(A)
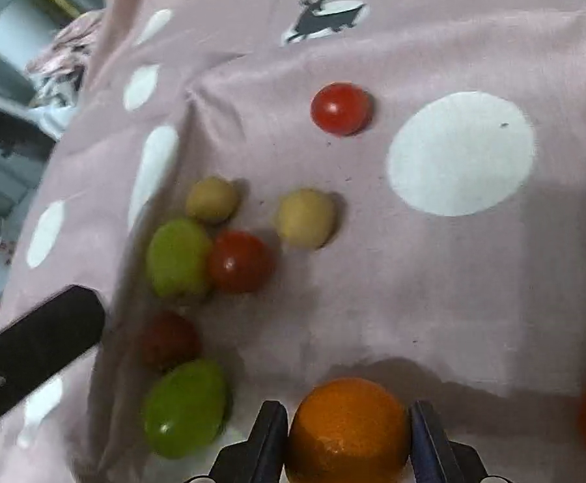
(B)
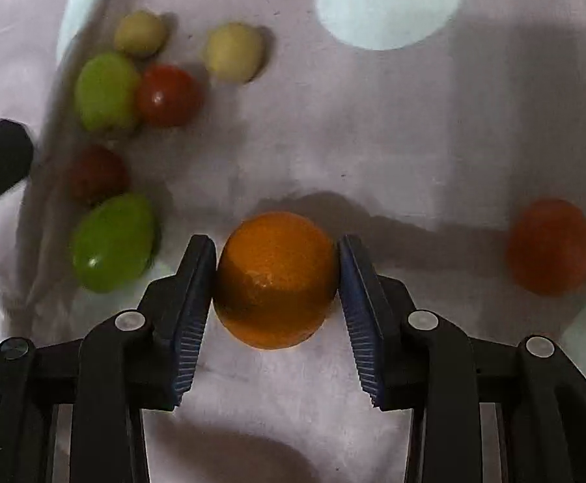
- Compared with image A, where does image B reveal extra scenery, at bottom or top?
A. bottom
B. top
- A
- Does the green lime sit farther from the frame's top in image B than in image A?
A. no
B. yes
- A
